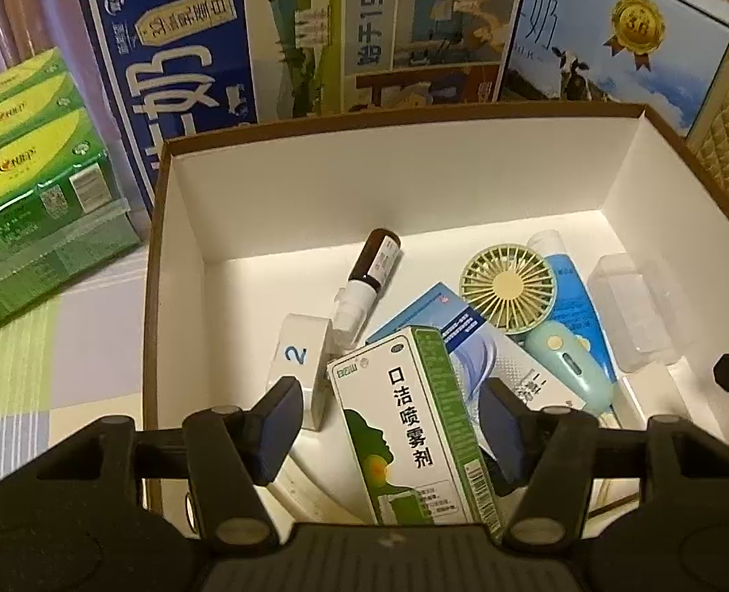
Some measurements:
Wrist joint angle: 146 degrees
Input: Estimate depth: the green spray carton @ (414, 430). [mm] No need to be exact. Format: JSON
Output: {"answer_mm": 230}
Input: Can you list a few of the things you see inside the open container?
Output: A handheld fan, a brown bottle, cartons, a blue tube and a clear plastic box
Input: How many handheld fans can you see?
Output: One
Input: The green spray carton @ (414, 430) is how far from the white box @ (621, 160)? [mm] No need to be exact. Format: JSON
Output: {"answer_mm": 282}
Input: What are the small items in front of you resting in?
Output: An open white box with a brown rim
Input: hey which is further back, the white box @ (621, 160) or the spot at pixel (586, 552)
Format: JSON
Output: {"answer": "white box @ (621, 160)"}
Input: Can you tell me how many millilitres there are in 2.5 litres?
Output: There are 2,500 millilitres in 2.5 litres.
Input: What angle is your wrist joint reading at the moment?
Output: My wrist joint is reading 146 degrees.
